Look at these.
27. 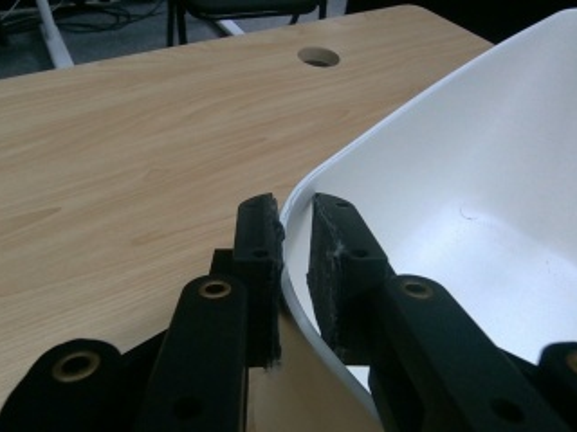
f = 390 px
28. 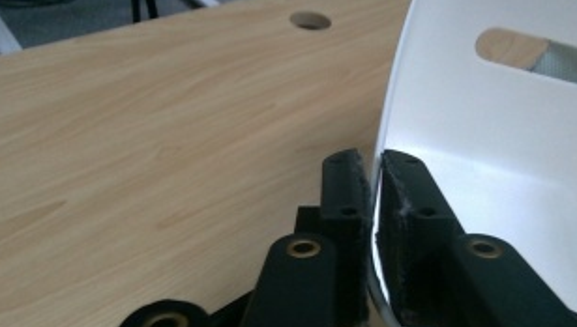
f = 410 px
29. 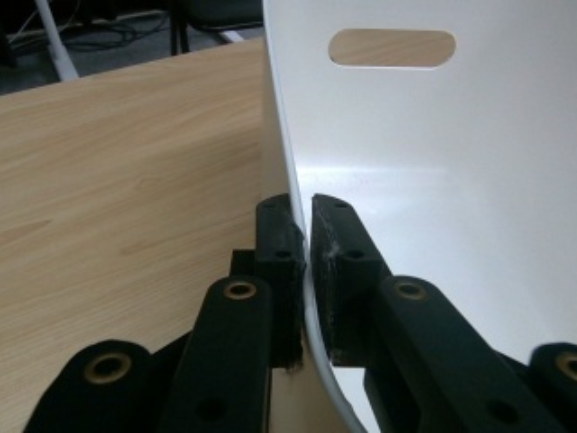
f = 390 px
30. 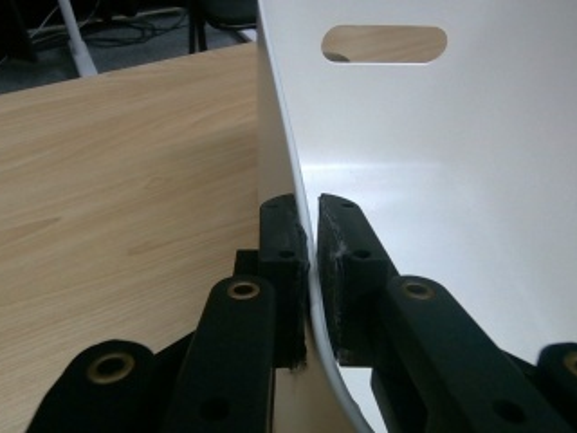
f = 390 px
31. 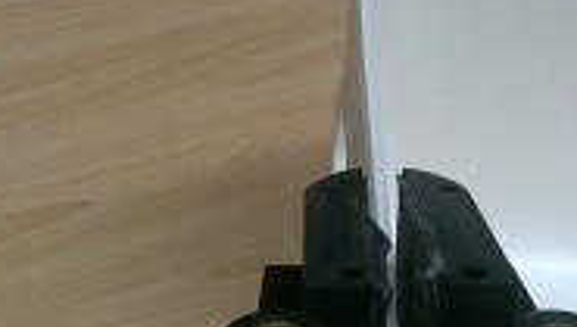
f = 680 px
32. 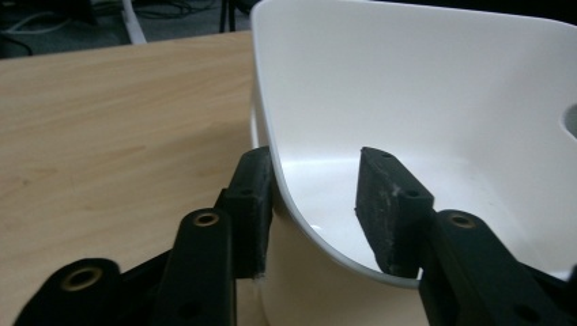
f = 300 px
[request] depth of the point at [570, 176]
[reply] 0.227 m
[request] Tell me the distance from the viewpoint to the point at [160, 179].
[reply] 0.258 m
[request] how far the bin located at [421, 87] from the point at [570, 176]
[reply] 0.131 m
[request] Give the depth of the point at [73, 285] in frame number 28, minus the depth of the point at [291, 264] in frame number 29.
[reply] 0.155 m
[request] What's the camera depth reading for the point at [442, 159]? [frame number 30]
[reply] 0.311 m
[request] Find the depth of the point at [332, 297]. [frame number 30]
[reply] 0.080 m
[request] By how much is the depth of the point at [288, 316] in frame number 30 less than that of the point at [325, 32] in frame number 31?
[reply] 0.301 m
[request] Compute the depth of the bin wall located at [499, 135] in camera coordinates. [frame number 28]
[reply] 0.248 m
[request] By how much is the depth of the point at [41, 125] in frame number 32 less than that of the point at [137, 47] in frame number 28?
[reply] 0.134 m
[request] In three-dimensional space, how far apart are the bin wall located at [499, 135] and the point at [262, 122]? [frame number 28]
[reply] 0.184 m
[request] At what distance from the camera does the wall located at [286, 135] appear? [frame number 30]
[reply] 0.126 m
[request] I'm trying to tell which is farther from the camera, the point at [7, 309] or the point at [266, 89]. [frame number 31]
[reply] the point at [266, 89]
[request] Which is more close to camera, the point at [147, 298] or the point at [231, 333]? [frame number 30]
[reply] the point at [231, 333]
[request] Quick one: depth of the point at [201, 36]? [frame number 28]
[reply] 0.441 m
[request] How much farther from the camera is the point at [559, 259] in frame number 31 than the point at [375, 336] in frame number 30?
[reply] 0.174 m
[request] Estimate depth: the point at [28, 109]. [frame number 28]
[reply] 0.338 m
